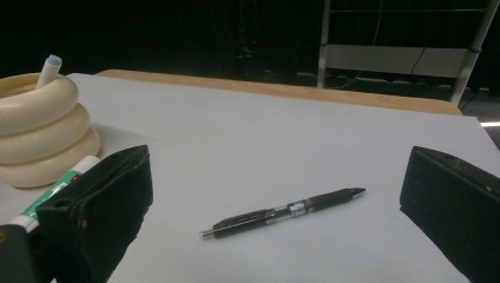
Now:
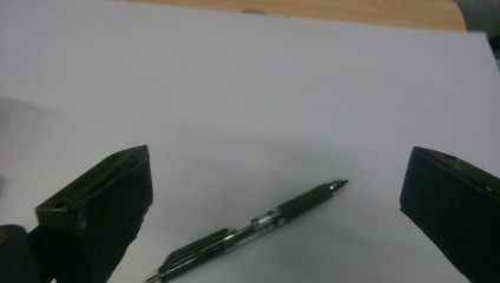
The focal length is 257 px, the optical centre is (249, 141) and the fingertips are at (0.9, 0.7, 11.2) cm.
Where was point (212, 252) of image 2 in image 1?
[257, 221]
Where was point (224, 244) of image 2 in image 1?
[266, 216]
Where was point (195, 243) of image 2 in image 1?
[244, 214]
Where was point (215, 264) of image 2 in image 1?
[258, 232]
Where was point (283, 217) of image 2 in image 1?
[313, 206]
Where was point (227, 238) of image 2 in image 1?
[268, 213]
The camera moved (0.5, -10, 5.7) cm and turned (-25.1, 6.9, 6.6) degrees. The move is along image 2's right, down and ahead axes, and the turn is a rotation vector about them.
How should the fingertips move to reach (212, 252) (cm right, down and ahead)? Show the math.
Same point in image 1: (257, 221)
Lens distortion: small
Corrected for the turn = (257, 221) rotated by (25.1, -6.9, -6.6) degrees = (228, 106)
Disparity in y = 106 - 252 = -146 px
Pixels from centre = 106 - 141 = -35 px
Depth = (focal length * move down - pixels from centre * move ahead) / disparity = (257 * (-10) - (-35) * 5.7) / (-146) = (-2570 - (-199.5)) / (-146) = -2370.5 / (-146) = 16.2 cm
Right of the camera = (x - centre x) * depth / focal length = (212 - 249) * 16.2 / 257 = -2.3 cm
Down from the camera = (y - centre y) * depth / focal length = (252 - 141) * 16.2 / 257 = 7.0 cm
Offset = (right, down, depth) - fingertips = (-2.3, 7.0, 16.2) - (0.9, 0.7, 11.2) = (-3.2, 6.3, 5.0) cm
Between the fingers? no
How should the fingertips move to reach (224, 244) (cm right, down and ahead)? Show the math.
Same point in image 1: (266, 216)
Lens distortion: small
Corrected for the turn = (266, 216) rotated by (25.1, -6.9, -6.6) degrees = (236, 101)
Disparity in y = 101 - 244 = -143 px
Pixels from centre = 101 - 141 = -40 px
Depth = (focal length * move down - pixels from centre * move ahead) / disparity = (257 * (-10) - (-40) * 5.7) / (-143) = (-2570 - (-228)) / (-143) = -2342 / (-143) = 16.4 cm
Right of the camera = (x - centre x) * depth / focal length = (224 - 249) * 16.4 / 257 = -1.6 cm
Down from the camera = (y - centre y) * depth / focal length = (244 - 141) * 16.4 / 257 = 6.6 cm
Offset = (right, down, depth) - fingertips = (-1.6, 6.6, 16.4) - (0.9, 0.7, 11.2) = (-2.5, 5.9, 5.2) cm
Between the fingers? no
